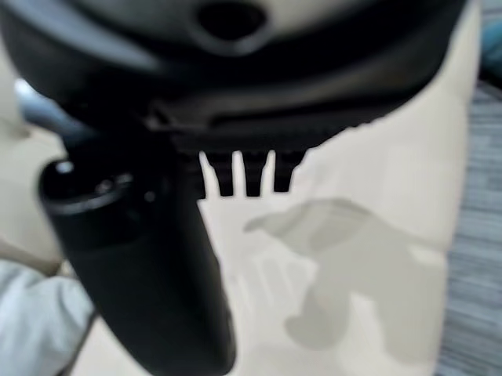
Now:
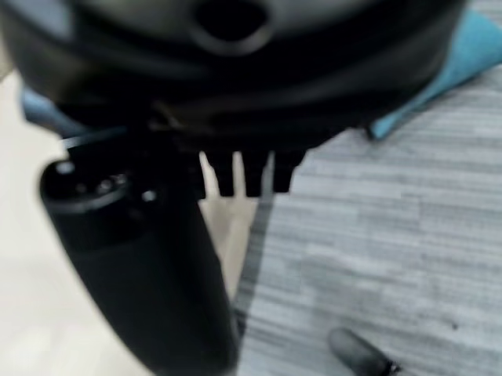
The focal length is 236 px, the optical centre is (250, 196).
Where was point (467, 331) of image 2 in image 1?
out of view
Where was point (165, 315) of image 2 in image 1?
on the gripper
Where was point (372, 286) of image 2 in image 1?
out of view
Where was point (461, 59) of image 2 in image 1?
out of view
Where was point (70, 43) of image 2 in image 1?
on the gripper
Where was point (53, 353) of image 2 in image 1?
out of view
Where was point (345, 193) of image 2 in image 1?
out of view
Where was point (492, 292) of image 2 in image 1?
out of view
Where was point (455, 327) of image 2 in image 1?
out of view
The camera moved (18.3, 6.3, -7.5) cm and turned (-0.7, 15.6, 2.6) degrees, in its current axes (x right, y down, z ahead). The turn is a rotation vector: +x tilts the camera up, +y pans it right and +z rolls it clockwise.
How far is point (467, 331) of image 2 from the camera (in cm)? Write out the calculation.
Same point in image 1: out of view, so can't triangulate
Depth ≈ 49.4 cm
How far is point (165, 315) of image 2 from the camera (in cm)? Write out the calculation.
Same point in image 1: it moves with the camera, so can't triangulate
Depth ≈ 7.8 cm
